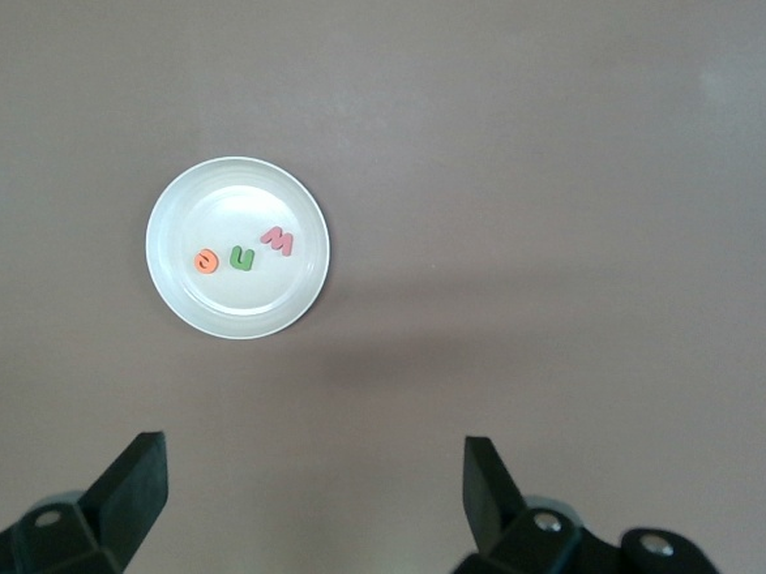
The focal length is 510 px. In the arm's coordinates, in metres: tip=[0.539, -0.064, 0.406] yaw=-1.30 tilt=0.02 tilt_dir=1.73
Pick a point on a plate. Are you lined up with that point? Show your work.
Plate: pixel (238, 238)
Spot straight below the gripper: (348, 275)
Error right in the picture ≈ -0.122 m
Error up in the picture ≈ 0.043 m
Picture right, in the arm's axes = (cos(yaw), sin(yaw)) = (cos(-1.30), sin(-1.30)) = (0.267, -0.964)
Picture up, in the arm's axes = (-sin(yaw), cos(yaw)) = (0.964, 0.267)
Move = error right × picture right + error up × picture up = -0.122 × (0.267, -0.964) + 0.043 × (0.964, 0.267) = (0.009, 0.129) m
Target = tip + move = (0.539, -0.064) + (0.009, 0.129) = (0.548, 0.065) m
Distance to move = √(0.009² + 0.129²) = 0.129 m
Lined up (within 0.02 m)? 0.129 ≥ 0.02, so no
